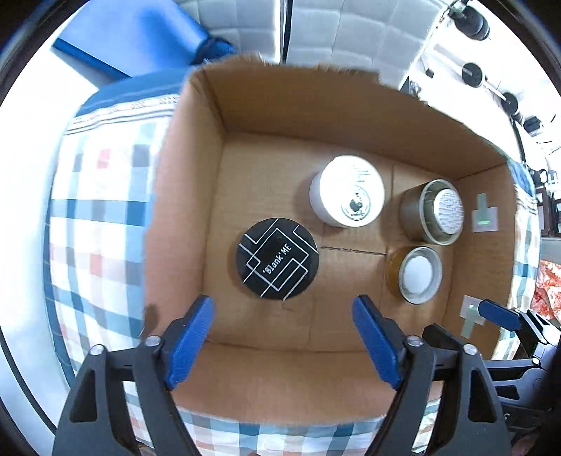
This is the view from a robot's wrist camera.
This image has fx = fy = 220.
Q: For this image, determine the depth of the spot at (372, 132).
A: 18.5 centimetres
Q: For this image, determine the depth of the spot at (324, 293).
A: 22.6 centimetres
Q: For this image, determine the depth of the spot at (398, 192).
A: 23.0 centimetres
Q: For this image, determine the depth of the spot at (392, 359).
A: 6.3 centimetres
